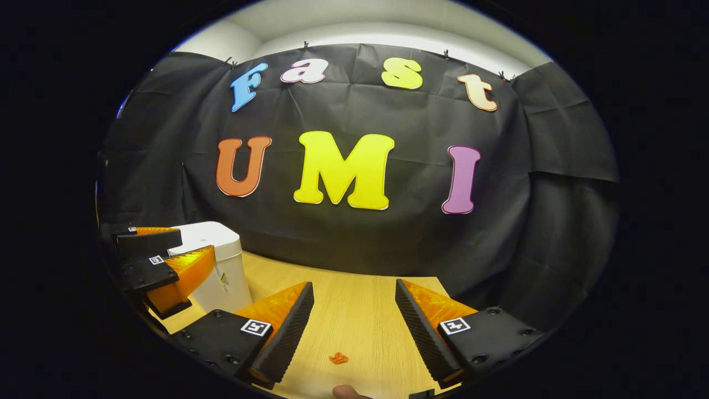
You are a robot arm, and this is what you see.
The camera is separated from the spot at pixel (390,143) by 63 centimeters.
distance from the spot at pixel (293,259) to the spot at pixel (447,211) is roughly 72 centimeters
The photo places the spot at pixel (269,243) at a depth of 74 centimeters.
The estimated depth of the spot at pixel (458,245) from the camera is 67 centimeters.
